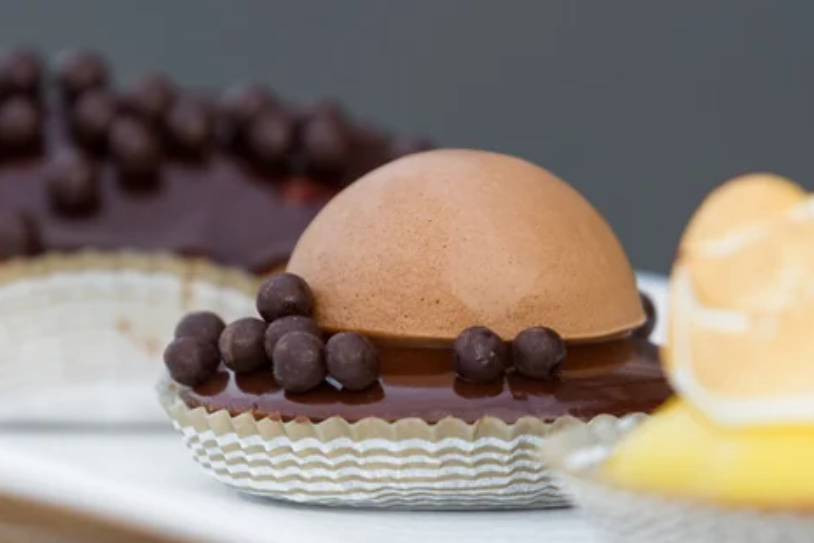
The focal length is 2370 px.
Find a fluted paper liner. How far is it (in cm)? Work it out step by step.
Position in the image: (376, 460)
Opposite edges: (187, 446), (634, 421)
Size in the image = √((634 - 187)² + (446 - 421)²) = 448 px
True size ≈ 6.1 cm
Depth = focal length · true size / size in the image = 2370 · 6.1 / 448 = 32.3 cm
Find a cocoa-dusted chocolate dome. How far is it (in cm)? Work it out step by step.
Position in the image: (467, 252)
Opposite edges: (299, 241), (627, 266)
Size in the image = √((627 - 299)² + (266 - 241)²) = 329 px
True size ≈ 4.6 cm
Depth = focal length · true size / size in the image = 2370 · 4.6 / 329 = 33.1 cm
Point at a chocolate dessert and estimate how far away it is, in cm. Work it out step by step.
Position in the image: (421, 343)
Opposite edges: (177, 423), (631, 273)
Size in the image = √((631 - 177)² + (423 - 273)²) = 478 px
True size ≈ 6.6 cm
Depth = focal length · true size / size in the image = 2370 · 6.6 / 478 = 32.7 cm
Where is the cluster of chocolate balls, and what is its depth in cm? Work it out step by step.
Position in the image: (273, 344)
Opposite edges: (173, 339), (378, 353)
Size in the image = √((378 - 173)² + (353 - 339)²) = 205 px
True size ≈ 2.8 cm
Depth = focal length · true size / size in the image = 2370 · 2.8 / 205 = 32.4 cm
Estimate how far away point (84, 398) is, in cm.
43.1
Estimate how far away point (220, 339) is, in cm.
33.2
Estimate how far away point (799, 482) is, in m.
0.262
